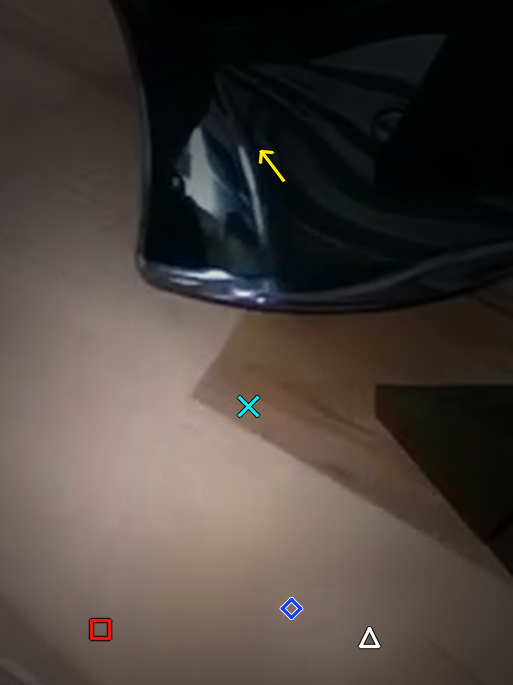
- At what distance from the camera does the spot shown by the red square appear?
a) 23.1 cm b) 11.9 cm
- b) 11.9 cm
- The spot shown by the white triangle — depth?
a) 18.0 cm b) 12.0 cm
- b) 12.0 cm
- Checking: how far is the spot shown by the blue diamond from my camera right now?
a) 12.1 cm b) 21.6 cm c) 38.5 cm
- a) 12.1 cm
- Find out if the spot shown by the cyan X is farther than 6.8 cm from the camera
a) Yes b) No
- a) Yes
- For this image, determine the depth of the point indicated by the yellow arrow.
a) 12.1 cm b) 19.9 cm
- a) 12.1 cm
